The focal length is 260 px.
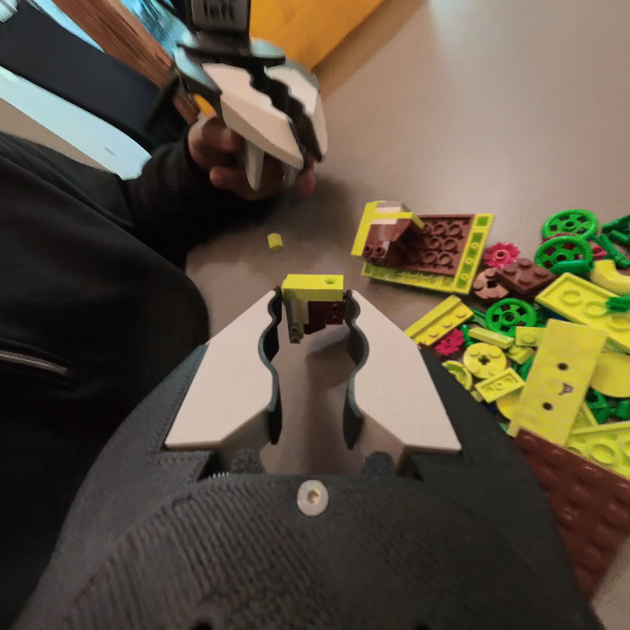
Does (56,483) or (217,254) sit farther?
(217,254)

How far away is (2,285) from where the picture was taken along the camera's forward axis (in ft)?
0.57

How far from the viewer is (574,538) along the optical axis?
0.283ft

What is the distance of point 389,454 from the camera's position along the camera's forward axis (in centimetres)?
6.6

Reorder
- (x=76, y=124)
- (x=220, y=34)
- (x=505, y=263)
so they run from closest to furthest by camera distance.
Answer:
(x=505, y=263)
(x=220, y=34)
(x=76, y=124)

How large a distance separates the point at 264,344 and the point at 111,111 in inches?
45.77

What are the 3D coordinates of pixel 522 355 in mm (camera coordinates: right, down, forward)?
(88, 17, 112)

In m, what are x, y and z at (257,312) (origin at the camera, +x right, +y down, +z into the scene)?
(-0.024, -0.001, 0.111)

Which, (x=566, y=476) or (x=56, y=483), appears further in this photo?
(x=56, y=483)

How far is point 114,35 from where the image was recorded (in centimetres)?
120.9

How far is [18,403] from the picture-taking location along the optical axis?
0.16 metres

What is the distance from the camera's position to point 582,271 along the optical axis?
108 millimetres

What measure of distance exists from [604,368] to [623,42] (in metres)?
0.18

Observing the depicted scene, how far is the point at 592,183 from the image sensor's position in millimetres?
127

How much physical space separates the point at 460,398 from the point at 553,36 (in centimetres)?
24.2

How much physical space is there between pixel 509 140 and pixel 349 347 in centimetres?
16.2

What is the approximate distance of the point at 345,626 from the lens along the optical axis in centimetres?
3.7

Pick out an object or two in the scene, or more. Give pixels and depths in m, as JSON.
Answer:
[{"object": "grey table", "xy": [426, 119], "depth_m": 0.200}]
